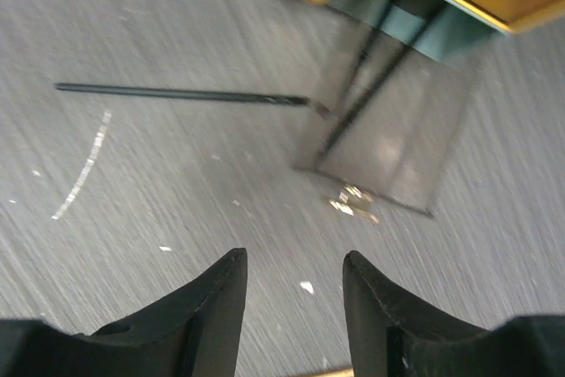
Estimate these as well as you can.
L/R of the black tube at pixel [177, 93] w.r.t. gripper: left
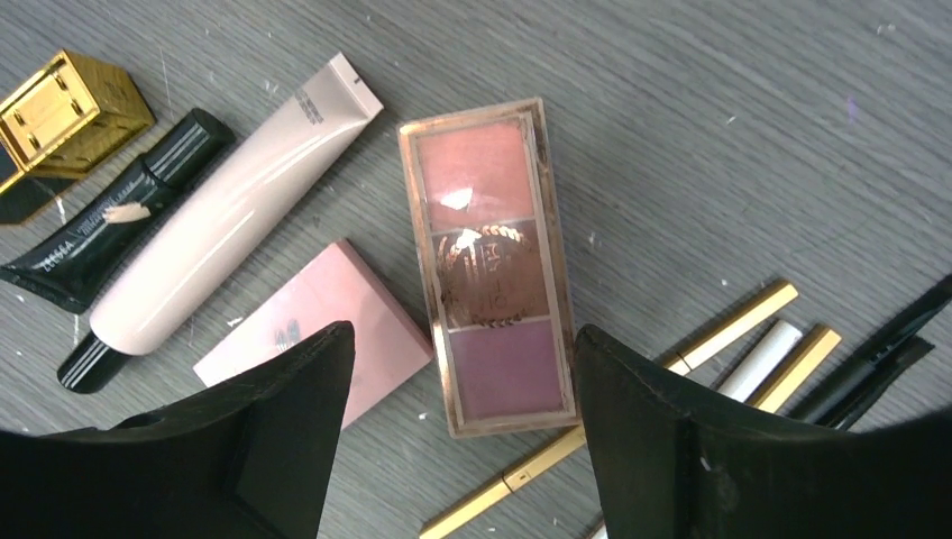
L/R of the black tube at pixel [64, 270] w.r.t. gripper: left
